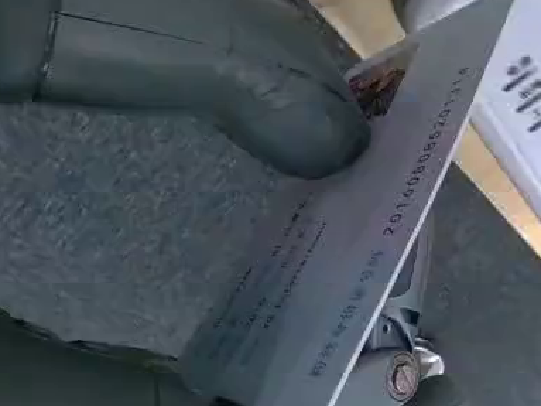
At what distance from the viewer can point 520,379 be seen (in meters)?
1.781

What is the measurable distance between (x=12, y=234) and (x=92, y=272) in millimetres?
162

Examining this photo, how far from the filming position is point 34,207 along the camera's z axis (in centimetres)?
109.3

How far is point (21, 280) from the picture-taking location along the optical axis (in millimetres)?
1207

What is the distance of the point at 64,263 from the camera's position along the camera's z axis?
1192 millimetres

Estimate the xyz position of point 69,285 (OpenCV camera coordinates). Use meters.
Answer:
(-0.386, 0.162, 1.230)

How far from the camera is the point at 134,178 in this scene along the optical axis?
1.081 m

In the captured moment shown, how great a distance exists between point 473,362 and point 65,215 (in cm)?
117.4

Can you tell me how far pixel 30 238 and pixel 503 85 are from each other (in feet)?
3.634

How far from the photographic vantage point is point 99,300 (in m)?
1.270

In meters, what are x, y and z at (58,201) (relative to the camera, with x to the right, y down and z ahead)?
(-0.358, 0.000, 1.094)

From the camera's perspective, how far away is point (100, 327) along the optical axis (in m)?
1.324

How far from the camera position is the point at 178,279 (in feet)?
4.132
